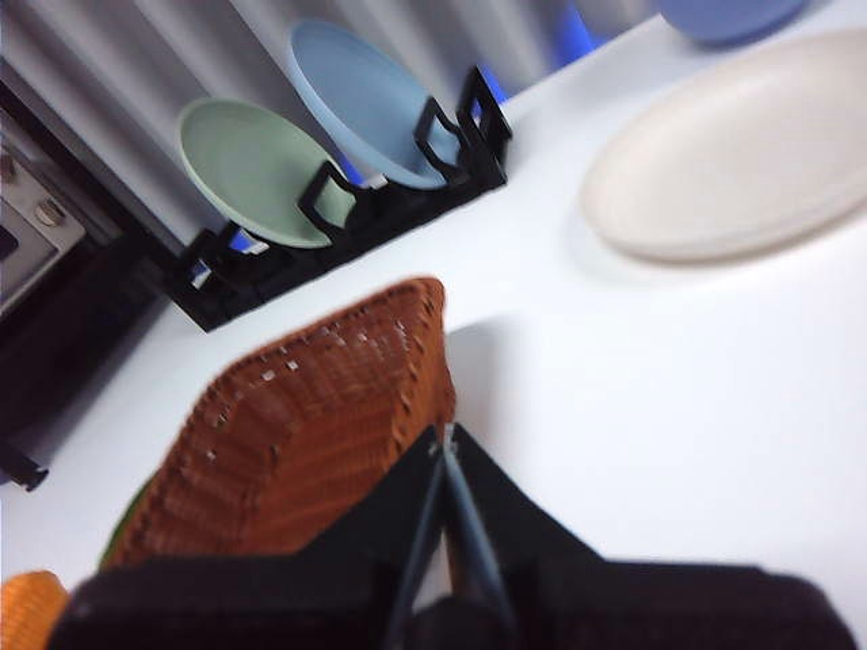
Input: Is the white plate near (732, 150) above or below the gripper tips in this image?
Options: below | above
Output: above
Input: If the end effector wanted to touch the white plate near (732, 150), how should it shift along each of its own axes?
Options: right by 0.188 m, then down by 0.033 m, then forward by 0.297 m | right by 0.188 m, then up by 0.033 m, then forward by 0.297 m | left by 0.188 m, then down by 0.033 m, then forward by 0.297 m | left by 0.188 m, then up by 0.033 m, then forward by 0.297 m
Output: right by 0.188 m, then up by 0.033 m, then forward by 0.297 m
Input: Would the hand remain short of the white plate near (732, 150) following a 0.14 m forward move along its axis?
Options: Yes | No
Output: Yes
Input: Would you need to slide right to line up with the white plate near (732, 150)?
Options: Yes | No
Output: Yes
